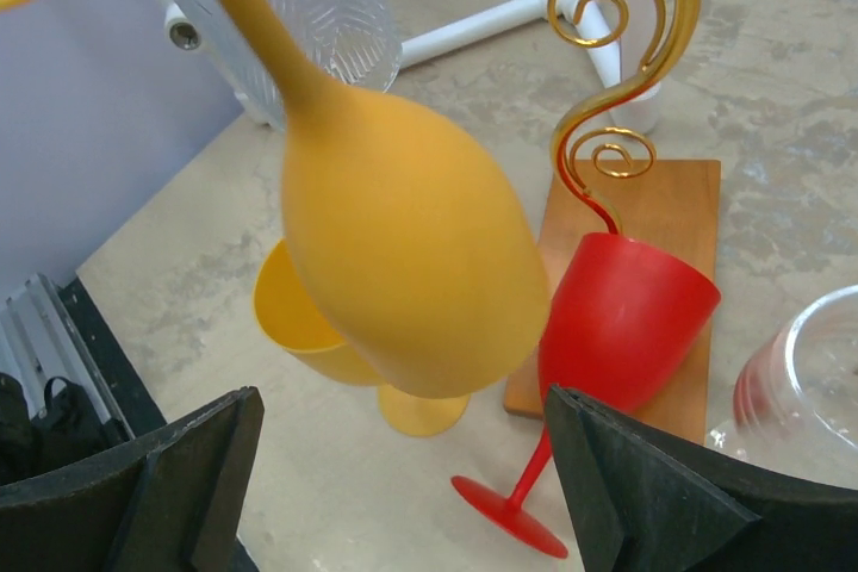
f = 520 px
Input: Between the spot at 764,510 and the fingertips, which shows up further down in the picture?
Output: The spot at 764,510.
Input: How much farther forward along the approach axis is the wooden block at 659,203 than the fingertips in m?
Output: ~0.225 m.
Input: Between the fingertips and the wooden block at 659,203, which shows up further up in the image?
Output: The wooden block at 659,203.
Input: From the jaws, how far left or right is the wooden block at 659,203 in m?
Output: Right 0.185 m.
